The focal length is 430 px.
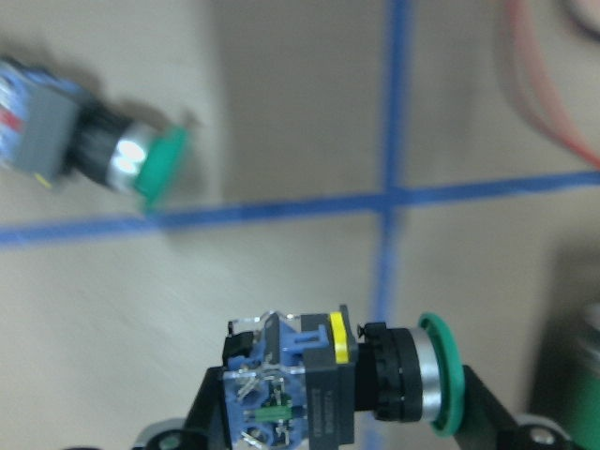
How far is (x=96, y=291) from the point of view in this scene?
214 mm

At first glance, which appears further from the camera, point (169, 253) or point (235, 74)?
point (169, 253)

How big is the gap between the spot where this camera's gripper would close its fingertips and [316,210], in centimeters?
8.6

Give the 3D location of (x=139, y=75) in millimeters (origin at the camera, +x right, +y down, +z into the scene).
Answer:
(-68, -63, 181)

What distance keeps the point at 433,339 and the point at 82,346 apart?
0.585 feet

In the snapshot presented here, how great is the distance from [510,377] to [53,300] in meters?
0.264

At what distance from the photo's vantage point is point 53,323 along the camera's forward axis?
8.57 inches

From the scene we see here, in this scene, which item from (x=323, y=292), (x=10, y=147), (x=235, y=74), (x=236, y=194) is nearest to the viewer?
(x=10, y=147)

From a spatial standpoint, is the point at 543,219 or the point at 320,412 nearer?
the point at 320,412

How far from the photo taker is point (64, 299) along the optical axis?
0.700ft

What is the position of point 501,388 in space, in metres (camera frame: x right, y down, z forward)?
(0.124, 0.101, 0.272)

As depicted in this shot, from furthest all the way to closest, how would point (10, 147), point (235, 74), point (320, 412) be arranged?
point (235, 74) → point (10, 147) → point (320, 412)

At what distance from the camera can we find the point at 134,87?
0.598ft

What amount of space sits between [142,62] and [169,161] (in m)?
0.046

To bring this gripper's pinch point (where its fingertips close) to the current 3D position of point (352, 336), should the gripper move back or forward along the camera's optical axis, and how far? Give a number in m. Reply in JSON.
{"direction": "back", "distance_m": 0.027}

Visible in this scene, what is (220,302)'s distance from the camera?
22.7cm

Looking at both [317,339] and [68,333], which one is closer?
[317,339]

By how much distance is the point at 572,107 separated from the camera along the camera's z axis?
0.708 feet

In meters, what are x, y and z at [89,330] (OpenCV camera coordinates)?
(-0.109, 0.053, 0.222)

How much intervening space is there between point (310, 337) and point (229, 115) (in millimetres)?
108

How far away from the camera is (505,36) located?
197 mm

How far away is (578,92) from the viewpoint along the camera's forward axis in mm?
213

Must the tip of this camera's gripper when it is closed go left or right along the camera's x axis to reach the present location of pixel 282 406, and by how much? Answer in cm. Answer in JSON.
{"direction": "left", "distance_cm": 1.8}

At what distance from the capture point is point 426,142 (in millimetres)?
211

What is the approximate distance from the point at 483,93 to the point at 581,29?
0.174ft

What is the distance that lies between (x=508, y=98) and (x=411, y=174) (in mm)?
58

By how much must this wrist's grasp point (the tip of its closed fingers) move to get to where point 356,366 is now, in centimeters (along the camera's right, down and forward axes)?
(0.4, -1.4, -2.5)
